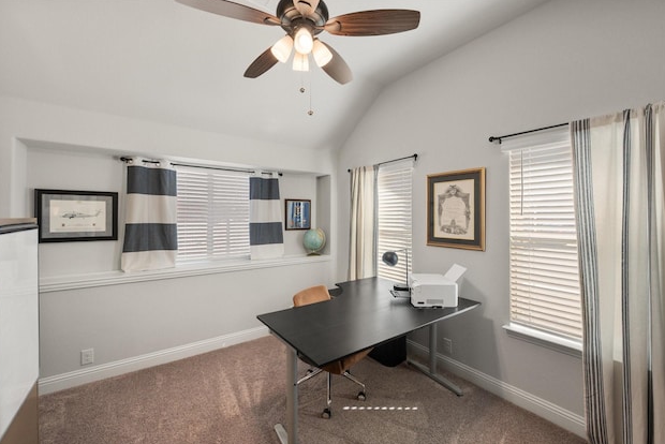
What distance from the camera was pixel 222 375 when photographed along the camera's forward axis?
8.14 feet

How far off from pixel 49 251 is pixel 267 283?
2018 millimetres

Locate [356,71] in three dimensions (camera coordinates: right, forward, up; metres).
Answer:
(0.24, 2.79, 1.52)

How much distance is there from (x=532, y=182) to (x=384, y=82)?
1.86m

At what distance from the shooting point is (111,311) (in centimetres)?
245

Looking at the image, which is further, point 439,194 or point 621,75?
point 439,194

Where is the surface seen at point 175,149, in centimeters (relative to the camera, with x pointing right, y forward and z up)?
(-156, 271, 72)

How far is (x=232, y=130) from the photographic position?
2973mm

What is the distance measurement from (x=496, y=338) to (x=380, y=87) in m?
2.76

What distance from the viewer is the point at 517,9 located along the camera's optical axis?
204 centimetres

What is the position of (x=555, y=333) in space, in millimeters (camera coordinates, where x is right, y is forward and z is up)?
(1558, 1949, -780)

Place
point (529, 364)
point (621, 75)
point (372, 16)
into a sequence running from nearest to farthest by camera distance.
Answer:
point (372, 16)
point (621, 75)
point (529, 364)

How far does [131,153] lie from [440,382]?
11.4 ft

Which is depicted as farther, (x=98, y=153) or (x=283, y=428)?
(x=98, y=153)

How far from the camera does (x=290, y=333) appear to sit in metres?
1.64

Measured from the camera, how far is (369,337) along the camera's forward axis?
5.28ft

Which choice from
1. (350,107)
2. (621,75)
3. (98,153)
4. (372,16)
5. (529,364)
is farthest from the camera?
(350,107)

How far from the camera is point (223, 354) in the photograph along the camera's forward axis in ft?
9.46

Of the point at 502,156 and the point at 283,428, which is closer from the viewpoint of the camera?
the point at 283,428

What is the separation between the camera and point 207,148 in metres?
2.89

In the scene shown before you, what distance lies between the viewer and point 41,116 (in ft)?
6.95

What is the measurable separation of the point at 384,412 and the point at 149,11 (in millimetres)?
3243

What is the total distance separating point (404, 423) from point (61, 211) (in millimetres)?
3258
